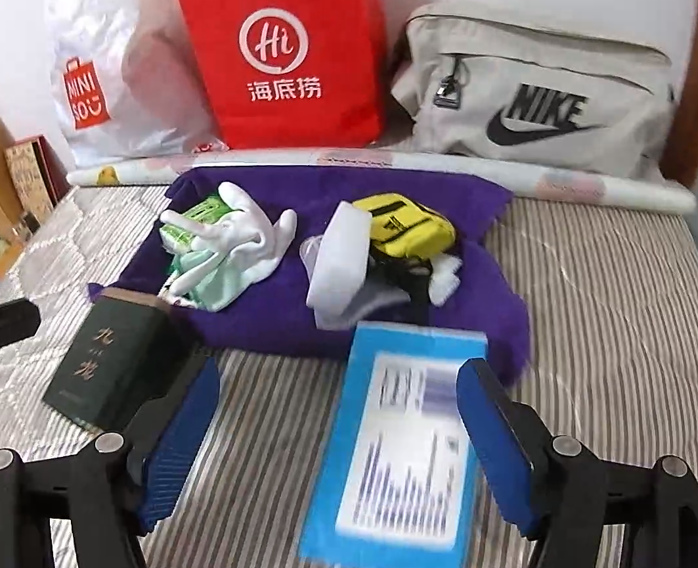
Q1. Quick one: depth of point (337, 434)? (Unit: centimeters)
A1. Maybe 22.4 centimeters.

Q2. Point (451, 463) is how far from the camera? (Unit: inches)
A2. The depth is 8.1 inches.

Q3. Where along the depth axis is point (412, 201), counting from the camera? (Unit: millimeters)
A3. Depth: 391 millimeters.

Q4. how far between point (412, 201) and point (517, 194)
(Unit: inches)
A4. Looks like 5.1 inches.

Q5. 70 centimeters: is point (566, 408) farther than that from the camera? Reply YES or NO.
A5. NO

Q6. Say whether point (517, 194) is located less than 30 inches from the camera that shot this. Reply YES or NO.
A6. YES

